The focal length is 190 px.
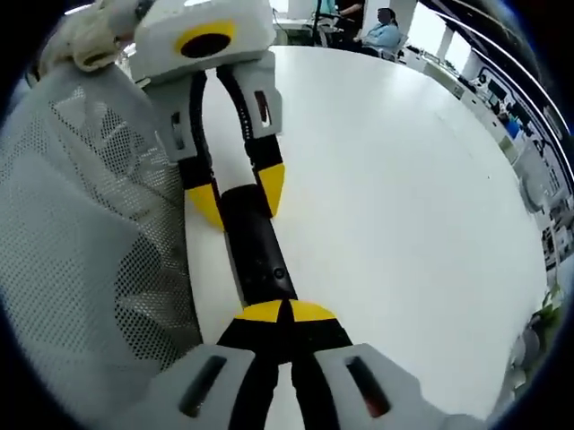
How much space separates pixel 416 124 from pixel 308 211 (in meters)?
0.31

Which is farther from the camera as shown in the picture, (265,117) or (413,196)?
(413,196)

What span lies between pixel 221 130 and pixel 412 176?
0.846 ft

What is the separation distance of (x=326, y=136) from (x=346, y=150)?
0.03 metres

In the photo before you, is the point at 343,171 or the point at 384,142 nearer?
the point at 343,171

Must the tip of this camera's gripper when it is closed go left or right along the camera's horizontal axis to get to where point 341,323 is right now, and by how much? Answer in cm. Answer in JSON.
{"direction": "right", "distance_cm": 3.3}

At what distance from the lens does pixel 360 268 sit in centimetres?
15.0

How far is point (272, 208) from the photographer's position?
15.6cm

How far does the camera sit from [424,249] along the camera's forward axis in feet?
0.52

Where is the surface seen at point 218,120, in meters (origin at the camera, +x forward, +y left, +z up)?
(0.234, 0.096, 0.135)

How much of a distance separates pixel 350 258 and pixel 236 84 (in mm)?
163

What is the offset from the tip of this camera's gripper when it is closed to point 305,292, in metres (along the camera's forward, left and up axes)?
(0.013, -0.004, -0.006)

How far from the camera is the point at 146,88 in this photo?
0.248 ft

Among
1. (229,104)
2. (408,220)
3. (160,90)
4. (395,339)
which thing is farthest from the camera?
(229,104)

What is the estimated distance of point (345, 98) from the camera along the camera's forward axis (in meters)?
0.28

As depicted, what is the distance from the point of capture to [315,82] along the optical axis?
30.6 centimetres

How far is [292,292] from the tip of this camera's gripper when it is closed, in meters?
0.007

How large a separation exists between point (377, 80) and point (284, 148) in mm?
403

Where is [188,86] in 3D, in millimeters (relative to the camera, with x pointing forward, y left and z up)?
(89, 63, 83)

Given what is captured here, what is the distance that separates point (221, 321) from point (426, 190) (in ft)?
0.89

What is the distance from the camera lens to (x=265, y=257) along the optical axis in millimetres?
138

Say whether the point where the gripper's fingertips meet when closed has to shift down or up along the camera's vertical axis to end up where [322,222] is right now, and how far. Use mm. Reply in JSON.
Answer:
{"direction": "up", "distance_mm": 49}

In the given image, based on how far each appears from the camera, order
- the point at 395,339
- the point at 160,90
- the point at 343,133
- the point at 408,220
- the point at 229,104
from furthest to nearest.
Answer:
the point at 229,104
the point at 343,133
the point at 408,220
the point at 395,339
the point at 160,90

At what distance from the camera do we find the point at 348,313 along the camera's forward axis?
13.3 cm

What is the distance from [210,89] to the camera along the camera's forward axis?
11.31 inches

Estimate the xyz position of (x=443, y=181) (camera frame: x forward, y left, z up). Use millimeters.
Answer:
(207, -237, 51)
